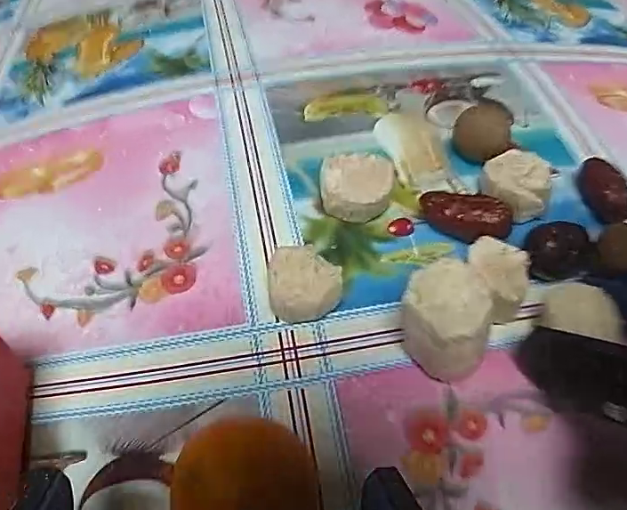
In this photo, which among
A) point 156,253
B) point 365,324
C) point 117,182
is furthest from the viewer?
point 117,182

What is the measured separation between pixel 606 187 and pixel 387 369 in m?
0.112

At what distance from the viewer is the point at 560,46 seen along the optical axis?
0.919ft

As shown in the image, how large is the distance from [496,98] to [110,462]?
22.1cm

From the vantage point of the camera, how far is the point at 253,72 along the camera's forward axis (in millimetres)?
260

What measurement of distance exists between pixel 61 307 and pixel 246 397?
0.075 m

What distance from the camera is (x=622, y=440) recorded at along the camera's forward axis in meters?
0.139

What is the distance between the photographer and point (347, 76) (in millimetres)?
254

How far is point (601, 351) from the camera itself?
0.406 ft

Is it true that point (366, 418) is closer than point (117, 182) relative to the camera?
Yes

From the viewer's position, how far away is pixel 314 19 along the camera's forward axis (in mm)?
297

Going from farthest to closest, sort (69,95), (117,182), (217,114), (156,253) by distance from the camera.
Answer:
1. (69,95)
2. (217,114)
3. (117,182)
4. (156,253)

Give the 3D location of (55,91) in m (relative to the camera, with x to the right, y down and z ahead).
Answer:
(-0.135, -0.093, 0.266)

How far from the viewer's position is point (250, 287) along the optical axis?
0.177 metres

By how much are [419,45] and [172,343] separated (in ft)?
0.668

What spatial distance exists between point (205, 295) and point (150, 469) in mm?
60

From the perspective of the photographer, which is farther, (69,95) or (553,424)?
(69,95)

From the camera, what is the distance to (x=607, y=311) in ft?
0.480

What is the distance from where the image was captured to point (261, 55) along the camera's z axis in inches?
10.65

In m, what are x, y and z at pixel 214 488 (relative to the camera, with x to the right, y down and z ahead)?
(-0.020, 0.048, 0.106)

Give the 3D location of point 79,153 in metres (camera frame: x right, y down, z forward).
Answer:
(-0.102, -0.048, 0.227)

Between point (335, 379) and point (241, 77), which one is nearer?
point (335, 379)

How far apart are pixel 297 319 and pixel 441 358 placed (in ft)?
0.151
